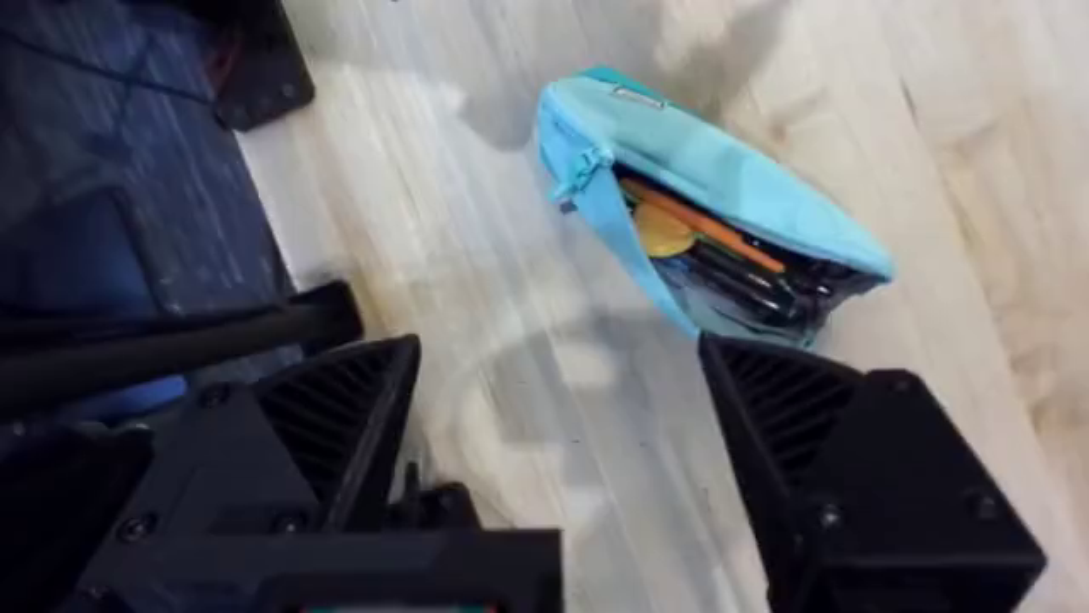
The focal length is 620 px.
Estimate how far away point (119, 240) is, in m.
1.402
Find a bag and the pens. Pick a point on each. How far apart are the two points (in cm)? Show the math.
Bag: pixel (706, 171), depth ≈ 35.2 cm
Pens: pixel (713, 230), depth ≈ 38.1 cm
Offset in the image plane ≈ 3.3 cm
Depth offset = 38.1 - 35.2 = 2.9 cm
Distance = sqrt(offset in the image plane^2 + depth offset^2) = sqrt(3.3^2 + 2.9^2) = 4.4 cm
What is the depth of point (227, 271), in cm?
137.6
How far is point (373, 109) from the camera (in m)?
0.452
